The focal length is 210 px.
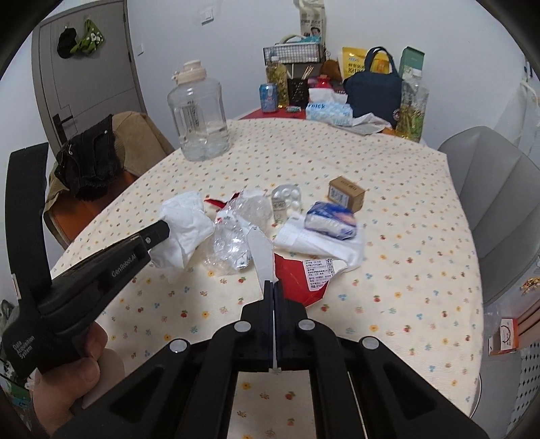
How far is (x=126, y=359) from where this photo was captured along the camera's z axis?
0.481 ft

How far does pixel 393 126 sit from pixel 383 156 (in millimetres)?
278

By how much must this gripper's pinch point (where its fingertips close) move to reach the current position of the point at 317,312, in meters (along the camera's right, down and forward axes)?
(0.044, 0.039, 0.053)

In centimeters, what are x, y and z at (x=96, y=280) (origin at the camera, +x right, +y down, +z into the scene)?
(-8.2, 2.3, 7.0)

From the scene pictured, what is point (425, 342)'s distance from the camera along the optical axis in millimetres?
138

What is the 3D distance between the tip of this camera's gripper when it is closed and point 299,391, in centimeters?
9.7

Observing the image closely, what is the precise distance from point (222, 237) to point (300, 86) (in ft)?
2.67

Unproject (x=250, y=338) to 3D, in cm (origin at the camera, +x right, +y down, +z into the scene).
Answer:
(-0.8, 4.3, 7.5)

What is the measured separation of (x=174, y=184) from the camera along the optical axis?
0.37 meters

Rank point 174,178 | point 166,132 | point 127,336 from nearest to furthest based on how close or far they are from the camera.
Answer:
point 127,336
point 174,178
point 166,132

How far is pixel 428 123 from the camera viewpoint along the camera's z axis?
2.224 ft

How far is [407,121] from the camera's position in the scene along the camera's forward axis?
444 mm

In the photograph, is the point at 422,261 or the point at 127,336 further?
the point at 422,261

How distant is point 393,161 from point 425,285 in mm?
303

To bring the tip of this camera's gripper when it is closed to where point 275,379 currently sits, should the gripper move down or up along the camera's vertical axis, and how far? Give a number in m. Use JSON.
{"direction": "down", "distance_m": 0.086}

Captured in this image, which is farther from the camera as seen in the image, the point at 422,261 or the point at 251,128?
the point at 251,128

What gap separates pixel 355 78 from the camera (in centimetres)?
49.9

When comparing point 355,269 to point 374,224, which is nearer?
point 355,269

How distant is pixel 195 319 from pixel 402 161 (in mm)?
484

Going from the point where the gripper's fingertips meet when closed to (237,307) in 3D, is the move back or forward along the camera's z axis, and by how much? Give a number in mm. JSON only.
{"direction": "forward", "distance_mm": 62}

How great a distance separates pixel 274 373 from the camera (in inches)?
5.69

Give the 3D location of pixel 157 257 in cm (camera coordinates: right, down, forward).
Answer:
(-10.6, 2.4, 17.6)

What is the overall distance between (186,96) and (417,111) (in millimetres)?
596

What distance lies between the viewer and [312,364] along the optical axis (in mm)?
63

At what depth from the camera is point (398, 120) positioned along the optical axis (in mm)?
487

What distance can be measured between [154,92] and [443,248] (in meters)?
1.87

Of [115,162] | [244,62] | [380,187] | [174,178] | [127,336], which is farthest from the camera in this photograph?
[244,62]
